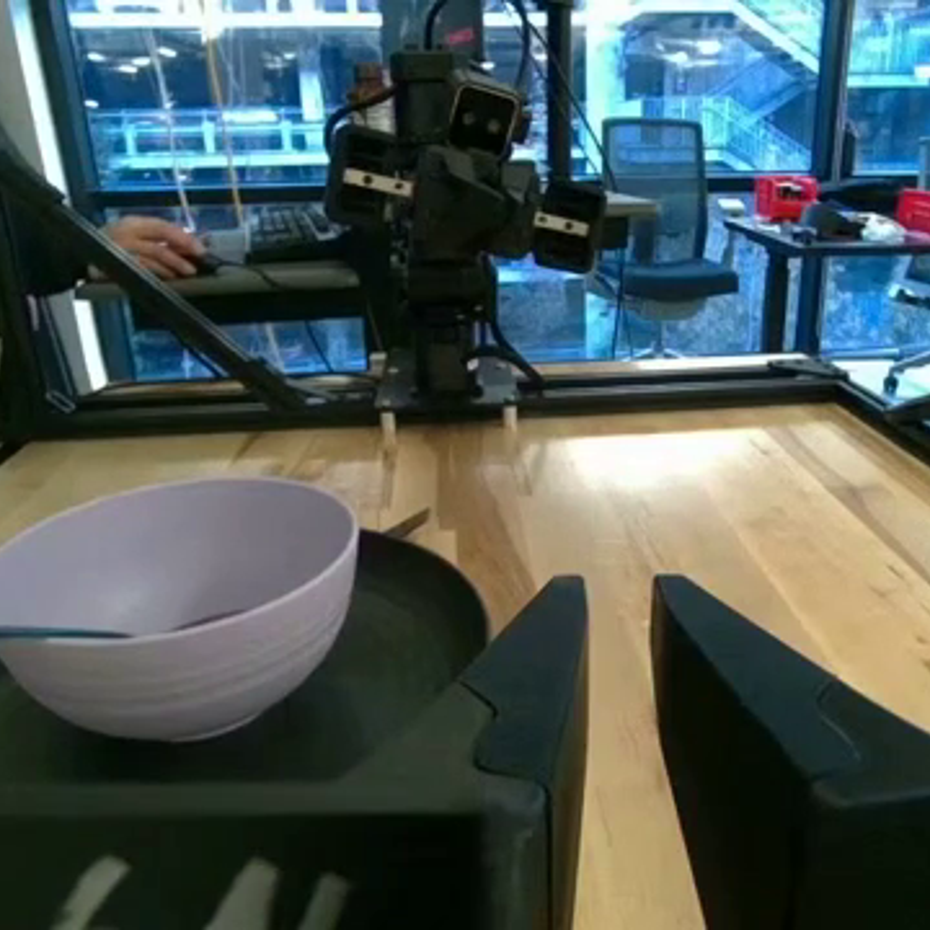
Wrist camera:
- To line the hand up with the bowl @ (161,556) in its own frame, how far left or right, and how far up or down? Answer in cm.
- left: 20 centimetres, down: 13 centimetres
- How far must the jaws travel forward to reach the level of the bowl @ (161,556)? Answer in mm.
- 264 millimetres
